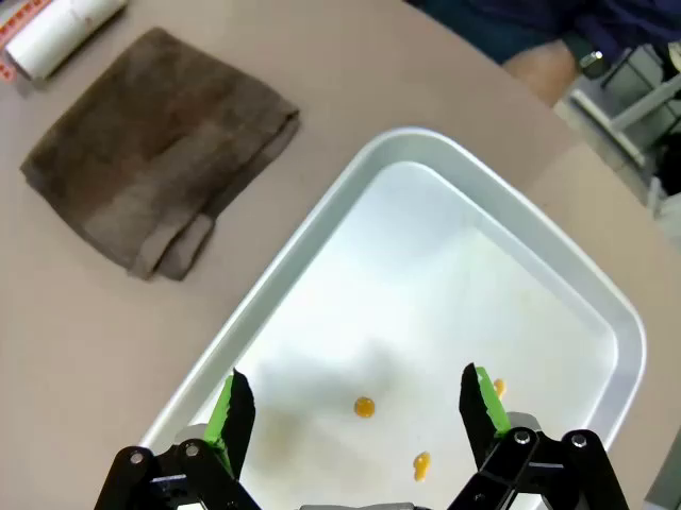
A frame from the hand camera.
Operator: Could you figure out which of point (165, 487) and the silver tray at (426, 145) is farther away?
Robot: the silver tray at (426, 145)
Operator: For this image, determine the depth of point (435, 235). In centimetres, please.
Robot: 24.8 centimeters
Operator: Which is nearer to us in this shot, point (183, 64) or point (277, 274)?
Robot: point (277, 274)
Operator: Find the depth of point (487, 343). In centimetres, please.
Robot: 23.7 centimeters
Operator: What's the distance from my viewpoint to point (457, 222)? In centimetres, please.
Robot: 24.9 centimeters
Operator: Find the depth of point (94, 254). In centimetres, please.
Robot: 25.7 centimeters
